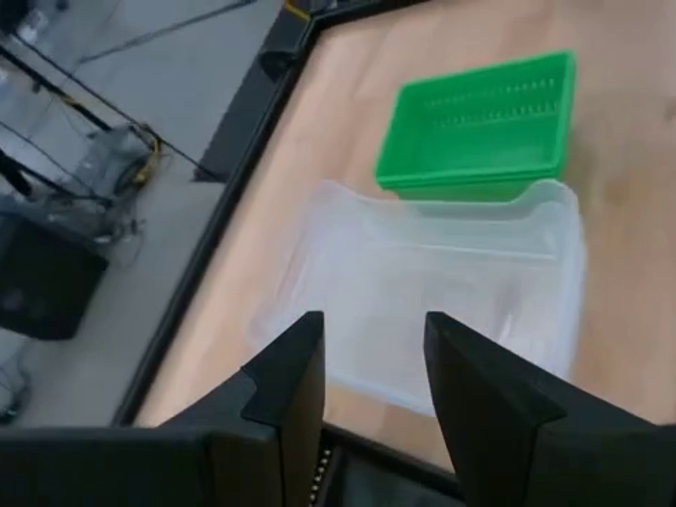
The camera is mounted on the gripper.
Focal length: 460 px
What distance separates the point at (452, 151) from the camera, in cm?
45.6 centimetres
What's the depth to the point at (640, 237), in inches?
13.1 inches
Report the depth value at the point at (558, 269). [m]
0.353 metres
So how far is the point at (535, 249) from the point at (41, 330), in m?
2.376 metres
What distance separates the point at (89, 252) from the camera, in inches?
89.5 inches
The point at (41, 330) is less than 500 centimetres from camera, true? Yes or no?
yes
